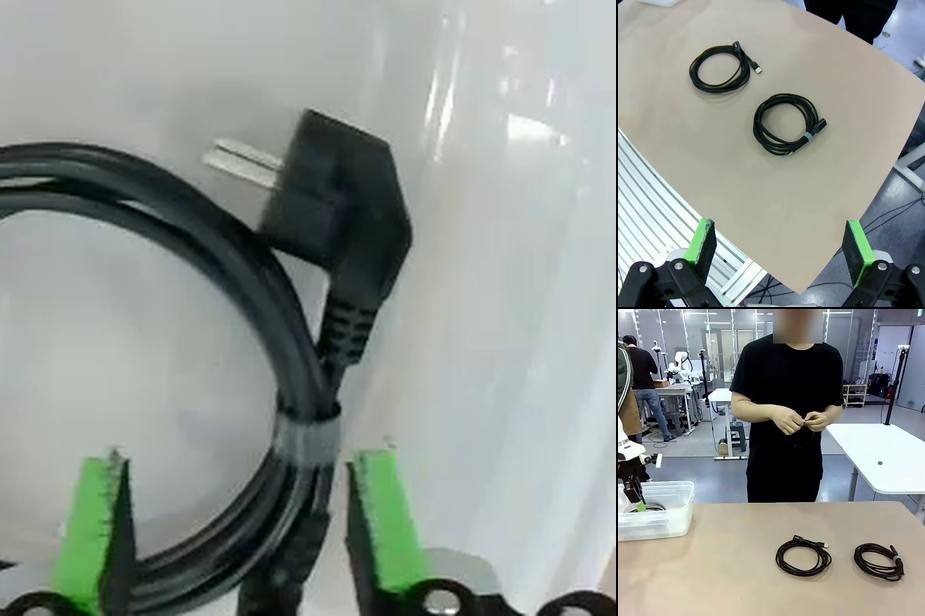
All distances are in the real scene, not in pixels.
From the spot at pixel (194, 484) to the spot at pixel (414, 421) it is 0.07 meters.
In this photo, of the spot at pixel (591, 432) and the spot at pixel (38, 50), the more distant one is the spot at pixel (38, 50).
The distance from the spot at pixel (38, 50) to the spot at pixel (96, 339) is 0.09 meters.
